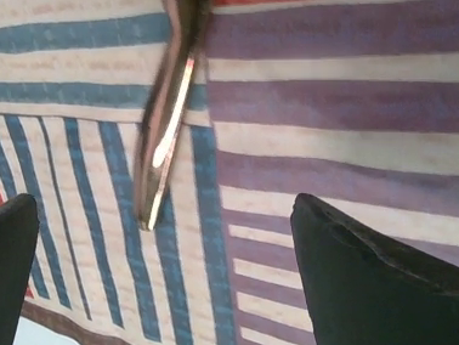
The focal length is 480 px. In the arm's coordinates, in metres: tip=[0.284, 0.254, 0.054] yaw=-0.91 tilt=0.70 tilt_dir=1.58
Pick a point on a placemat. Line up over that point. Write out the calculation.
Placemat: at (408, 100)
Going straight down, the gripper lands at: (225, 148)
Offset right in the image: about 0.057 m
Offset up in the image: about 0.033 m
Image right, in the arm's axes = (cos(yaw), sin(yaw)) = (cos(-0.91), sin(-0.91)) = (0.614, -0.790)
Image up, in the arm's axes = (-sin(yaw), cos(yaw)) = (0.790, 0.614)
Move = offset right * image right + offset up * image up = 0.057 * (0.614, -0.790) + 0.033 * (0.790, 0.614) = (0.061, -0.025) m
Goal = tip + move = (0.284, 0.254) + (0.061, -0.025) = (0.345, 0.229) m
Length of the move = sqrt(0.061^2 + (-0.025)^2) = 0.066 m
Lined up already (within 0.02 m)? 0.066 >= 0.02, so no
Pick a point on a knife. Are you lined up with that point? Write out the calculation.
Knife: at (177, 64)
Going straight down, the gripper lands at: (225, 148)
Offset right in the image: about -0.021 m
Offset up in the image: about 0.029 m
Image right, in the arm's axes = (cos(yaw), sin(yaw)) = (cos(-0.91), sin(-0.91)) = (0.614, -0.790)
Image up, in the arm's axes = (-sin(yaw), cos(yaw)) = (0.790, 0.614)
Move = offset right * image right + offset up * image up = -0.021 * (0.614, -0.790) + 0.029 * (0.790, 0.614) = (0.010, 0.034) m
Goal = tip + move = (0.284, 0.254) + (0.010, 0.034) = (0.294, 0.288) m
Length of the move = sqrt(0.010^2 + 0.034^2) = 0.035 m
Lined up (within 0.02 m)? 0.035 >= 0.02, so no
